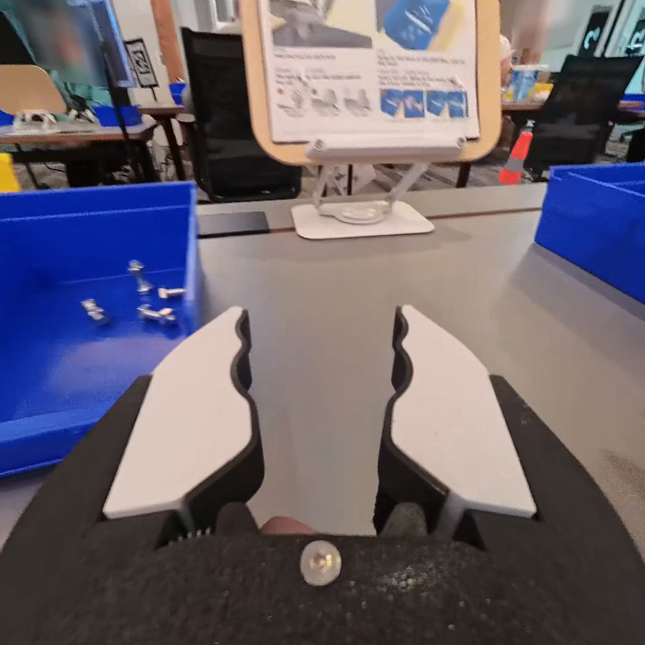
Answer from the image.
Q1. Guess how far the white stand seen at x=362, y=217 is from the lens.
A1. 56.4 centimeters

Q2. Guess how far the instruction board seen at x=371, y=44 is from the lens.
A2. 42.9 centimeters

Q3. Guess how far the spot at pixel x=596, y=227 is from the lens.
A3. 40.6 centimeters

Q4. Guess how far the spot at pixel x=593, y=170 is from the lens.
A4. 46.7 centimeters

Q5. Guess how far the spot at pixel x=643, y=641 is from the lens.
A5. 4.3 centimeters

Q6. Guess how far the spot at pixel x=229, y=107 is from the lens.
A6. 151.6 centimeters

